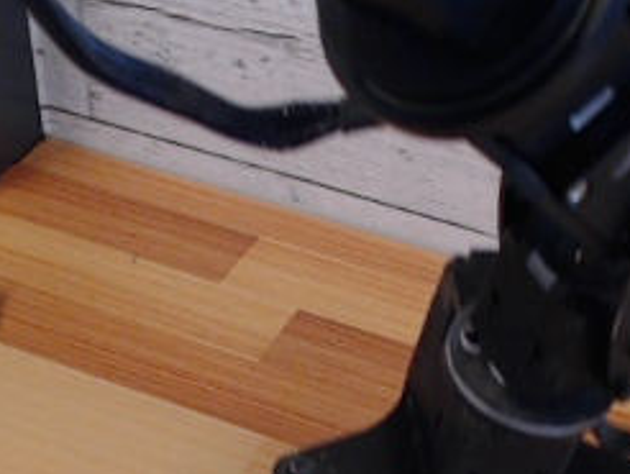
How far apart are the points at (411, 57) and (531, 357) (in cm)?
11.8
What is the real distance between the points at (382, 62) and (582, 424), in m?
0.133
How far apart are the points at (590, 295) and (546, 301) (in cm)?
1.0
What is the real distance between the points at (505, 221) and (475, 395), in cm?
3.8
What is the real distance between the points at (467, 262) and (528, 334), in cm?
4.7
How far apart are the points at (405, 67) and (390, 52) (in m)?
0.004
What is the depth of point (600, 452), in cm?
39.4
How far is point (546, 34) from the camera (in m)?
0.216
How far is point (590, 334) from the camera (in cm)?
31.7
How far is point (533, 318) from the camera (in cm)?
32.4
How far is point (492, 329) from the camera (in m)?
0.337
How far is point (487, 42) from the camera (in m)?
0.214
